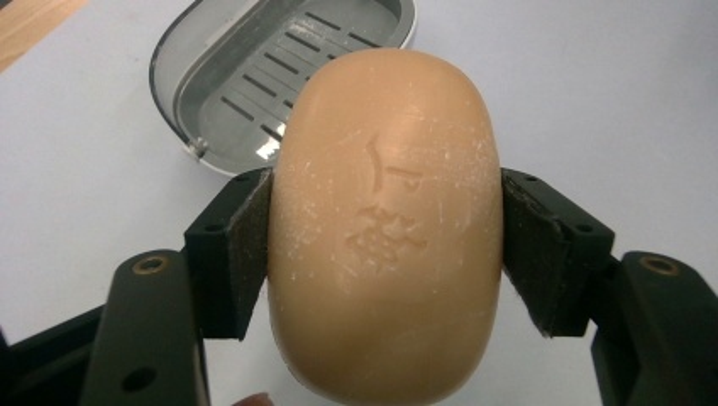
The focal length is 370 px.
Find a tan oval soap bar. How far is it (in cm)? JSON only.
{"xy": [385, 215], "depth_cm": 7.4}
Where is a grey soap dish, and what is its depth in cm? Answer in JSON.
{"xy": [243, 49], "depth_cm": 19.0}
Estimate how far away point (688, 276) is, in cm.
6.6
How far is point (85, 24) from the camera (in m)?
0.228
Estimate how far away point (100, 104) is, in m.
0.216
